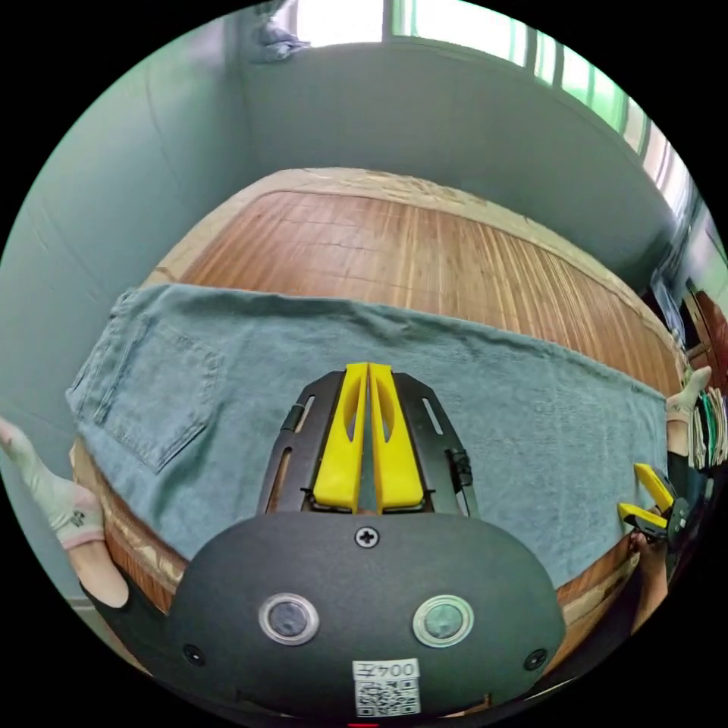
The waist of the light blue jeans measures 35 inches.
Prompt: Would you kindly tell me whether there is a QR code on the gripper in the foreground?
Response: Yes, there is.

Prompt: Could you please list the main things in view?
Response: Folded jeans, a wooden-slat mat, yellow-and-black grippers, socked feet, a hand, walls and windows.

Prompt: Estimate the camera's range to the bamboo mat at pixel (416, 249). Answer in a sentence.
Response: The picture puts the bamboo mat at pixel (416, 249) at a depth of 31.3 cm.

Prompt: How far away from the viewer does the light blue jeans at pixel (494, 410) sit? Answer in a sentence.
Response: The camera is separated from the light blue jeans at pixel (494, 410) by 20.5 cm.

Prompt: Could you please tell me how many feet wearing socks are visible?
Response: There are two feet wearing socks visible.

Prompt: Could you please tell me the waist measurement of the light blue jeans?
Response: The waist of the light blue jeans measures 35 inches.

